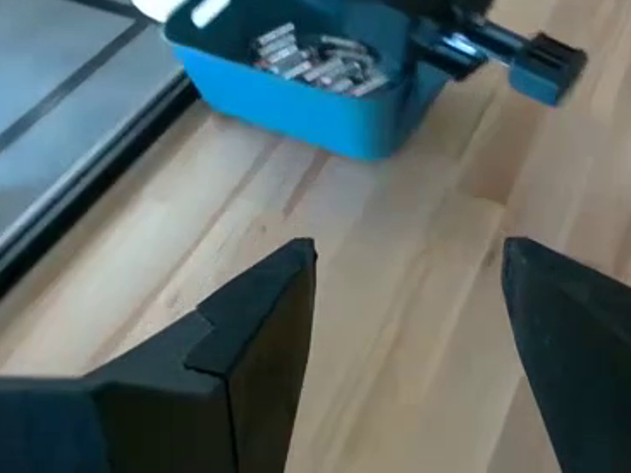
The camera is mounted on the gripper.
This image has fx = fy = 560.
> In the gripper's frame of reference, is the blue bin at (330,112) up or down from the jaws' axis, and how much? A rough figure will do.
down by 0.04 m
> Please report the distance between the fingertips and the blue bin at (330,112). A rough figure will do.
0.27 m
